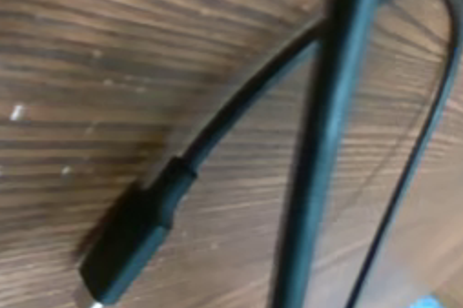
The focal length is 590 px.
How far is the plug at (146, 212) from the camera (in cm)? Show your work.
Physical size ≈ 3.6 cm
Edges: (91, 296), (181, 161)
Size in pixels = sqrt((181 - 91)^2 + (296 - 161)^2) = 162 px
Distance from the camera = focal length * physical size / size in pixels = 590 * 3.6 / 162 = 13.1 cm
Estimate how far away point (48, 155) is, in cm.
10.0
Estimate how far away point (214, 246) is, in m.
0.181
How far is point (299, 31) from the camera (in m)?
0.123
